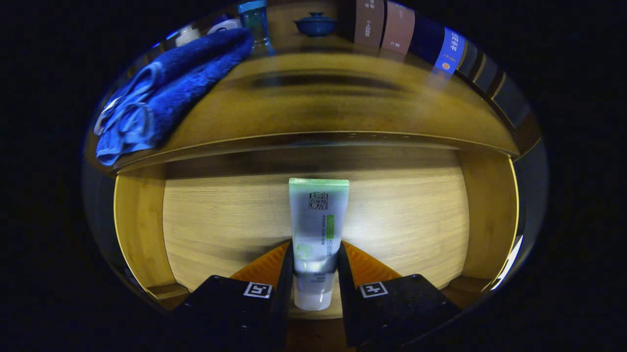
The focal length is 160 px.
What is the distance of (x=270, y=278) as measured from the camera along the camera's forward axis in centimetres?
7.7

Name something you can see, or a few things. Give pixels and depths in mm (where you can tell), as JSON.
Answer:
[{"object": "open wooden drawer", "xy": [392, 215], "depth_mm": 163}, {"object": "pale tube", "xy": [317, 230], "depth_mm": 107}, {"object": "blue towel", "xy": [171, 88]}, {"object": "countertop", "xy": [343, 107], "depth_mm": 66}, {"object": "blue lidded bowl", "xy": [316, 24]}, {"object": "bottle", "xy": [254, 22]}]

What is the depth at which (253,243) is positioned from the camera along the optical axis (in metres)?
0.16

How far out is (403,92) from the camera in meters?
0.07

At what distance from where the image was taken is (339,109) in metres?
0.07

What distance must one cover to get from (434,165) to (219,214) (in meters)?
0.29

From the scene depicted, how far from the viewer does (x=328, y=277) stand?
113 mm

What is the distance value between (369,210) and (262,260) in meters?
0.12

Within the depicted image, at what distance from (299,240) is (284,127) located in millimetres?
89

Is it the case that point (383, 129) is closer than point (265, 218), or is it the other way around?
point (383, 129)

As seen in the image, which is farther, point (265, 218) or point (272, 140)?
point (265, 218)

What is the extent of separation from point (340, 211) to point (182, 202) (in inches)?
8.68

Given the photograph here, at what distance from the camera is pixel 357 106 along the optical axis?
0.07 meters

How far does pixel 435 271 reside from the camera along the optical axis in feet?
0.46

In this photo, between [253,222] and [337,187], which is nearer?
[337,187]

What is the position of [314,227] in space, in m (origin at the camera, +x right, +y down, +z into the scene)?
(-0.002, 0.035, 0.106)

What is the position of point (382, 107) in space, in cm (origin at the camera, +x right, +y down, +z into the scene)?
(3.2, -4.2, 6.6)

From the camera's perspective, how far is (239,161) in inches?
7.18
